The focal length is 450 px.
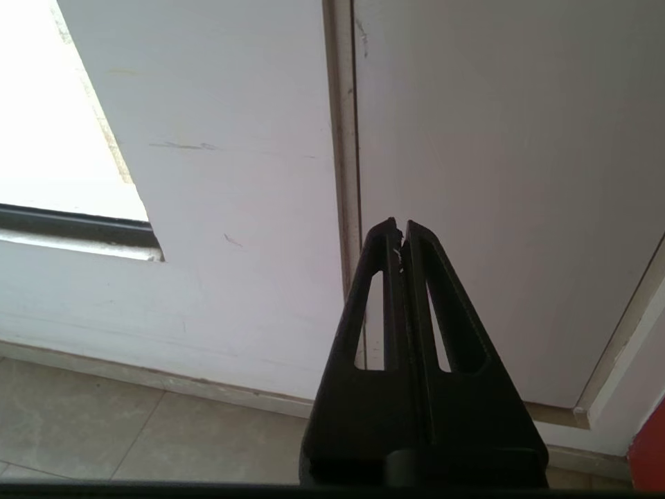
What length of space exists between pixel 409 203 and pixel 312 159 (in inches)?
7.06

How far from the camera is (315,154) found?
2.382ft

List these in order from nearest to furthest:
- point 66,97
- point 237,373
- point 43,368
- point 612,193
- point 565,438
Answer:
1. point 612,193
2. point 66,97
3. point 565,438
4. point 237,373
5. point 43,368

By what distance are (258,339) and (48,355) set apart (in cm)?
76.3

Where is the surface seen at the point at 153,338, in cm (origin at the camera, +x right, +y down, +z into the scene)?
(-46.6, 23.2, 120.0)

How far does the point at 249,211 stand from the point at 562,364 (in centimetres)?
71.2

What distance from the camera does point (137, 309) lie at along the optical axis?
1.132 m

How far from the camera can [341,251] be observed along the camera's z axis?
84.1 cm

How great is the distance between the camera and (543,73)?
23.06 inches

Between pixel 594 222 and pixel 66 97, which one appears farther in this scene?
pixel 66 97

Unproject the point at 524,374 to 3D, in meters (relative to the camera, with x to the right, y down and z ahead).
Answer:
(0.423, 0.275, 0.965)

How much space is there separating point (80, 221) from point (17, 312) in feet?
1.489

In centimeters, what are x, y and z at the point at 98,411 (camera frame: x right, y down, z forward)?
(-66.0, 45.8, 130.4)

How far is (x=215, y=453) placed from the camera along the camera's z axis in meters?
1.184

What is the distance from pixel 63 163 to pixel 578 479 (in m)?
1.379

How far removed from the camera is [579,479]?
1.049 metres

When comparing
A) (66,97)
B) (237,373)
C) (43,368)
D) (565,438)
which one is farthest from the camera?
(43,368)

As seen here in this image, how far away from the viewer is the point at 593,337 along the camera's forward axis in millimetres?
844

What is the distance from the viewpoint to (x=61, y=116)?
892 mm

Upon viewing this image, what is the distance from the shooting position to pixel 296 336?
1.036 meters

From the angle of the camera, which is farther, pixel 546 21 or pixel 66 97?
pixel 66 97

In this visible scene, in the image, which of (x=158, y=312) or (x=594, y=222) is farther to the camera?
(x=158, y=312)

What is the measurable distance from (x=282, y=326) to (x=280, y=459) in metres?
0.390
